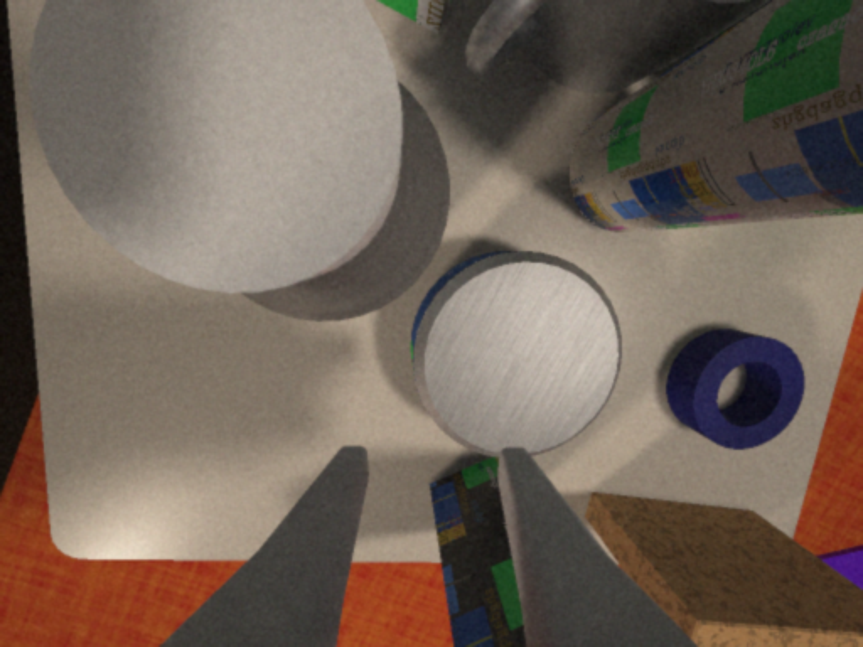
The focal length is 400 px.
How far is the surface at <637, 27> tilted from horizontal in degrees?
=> ~89°
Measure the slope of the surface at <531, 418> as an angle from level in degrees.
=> ~0°
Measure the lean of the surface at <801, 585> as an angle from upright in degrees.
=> ~0°
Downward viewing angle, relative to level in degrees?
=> ~78°
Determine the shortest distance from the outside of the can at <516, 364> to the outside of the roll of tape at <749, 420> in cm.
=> ~4.6 cm
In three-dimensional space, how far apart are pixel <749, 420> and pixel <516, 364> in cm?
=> ~13.0 cm
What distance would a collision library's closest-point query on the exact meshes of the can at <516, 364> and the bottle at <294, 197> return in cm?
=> ~1.5 cm
